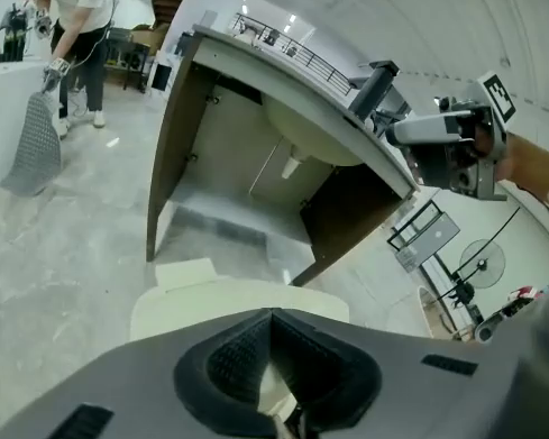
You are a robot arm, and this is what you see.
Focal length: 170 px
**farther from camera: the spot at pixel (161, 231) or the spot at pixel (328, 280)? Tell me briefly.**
Looks like the spot at pixel (328, 280).

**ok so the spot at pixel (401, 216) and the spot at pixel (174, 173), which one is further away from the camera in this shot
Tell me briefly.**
Looks like the spot at pixel (401, 216).

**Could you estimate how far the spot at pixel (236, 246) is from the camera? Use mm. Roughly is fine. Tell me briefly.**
Maybe 908 millimeters.

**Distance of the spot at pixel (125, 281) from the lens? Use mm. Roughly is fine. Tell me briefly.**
About 479 millimeters from the camera.

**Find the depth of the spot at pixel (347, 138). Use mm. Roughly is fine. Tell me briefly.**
Close to 385 millimeters.

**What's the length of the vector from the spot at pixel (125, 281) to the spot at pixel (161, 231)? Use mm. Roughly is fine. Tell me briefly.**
Looks like 292 millimeters.

